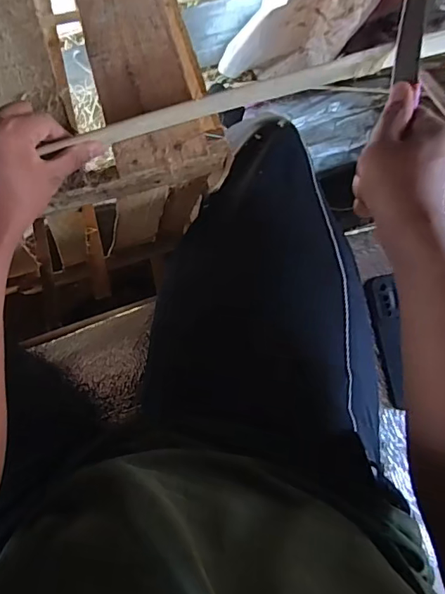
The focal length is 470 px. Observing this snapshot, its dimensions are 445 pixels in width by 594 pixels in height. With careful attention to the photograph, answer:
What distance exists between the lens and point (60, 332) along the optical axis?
0.60 metres

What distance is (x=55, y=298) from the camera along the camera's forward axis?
0.69 meters

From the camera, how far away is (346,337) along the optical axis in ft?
1.62

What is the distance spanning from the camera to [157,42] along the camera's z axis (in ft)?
1.49

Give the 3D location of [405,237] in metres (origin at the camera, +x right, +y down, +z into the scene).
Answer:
(0.131, -0.046, 0.424)

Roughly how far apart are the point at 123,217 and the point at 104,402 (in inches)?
9.15

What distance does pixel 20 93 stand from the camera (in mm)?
430

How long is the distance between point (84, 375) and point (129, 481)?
0.26 meters

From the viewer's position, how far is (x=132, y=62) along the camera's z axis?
0.45m

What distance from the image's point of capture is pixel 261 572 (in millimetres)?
285

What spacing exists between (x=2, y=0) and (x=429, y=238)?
0.45 metres

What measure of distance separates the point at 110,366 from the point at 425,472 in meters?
0.35

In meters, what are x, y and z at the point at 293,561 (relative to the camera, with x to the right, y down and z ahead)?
(0.035, 0.161, 0.299)

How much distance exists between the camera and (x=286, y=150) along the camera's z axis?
0.58 meters

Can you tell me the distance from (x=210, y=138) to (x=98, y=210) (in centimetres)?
34.6

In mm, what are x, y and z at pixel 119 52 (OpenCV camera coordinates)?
(-107, -233, 447)

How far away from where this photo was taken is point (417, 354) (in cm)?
41.6
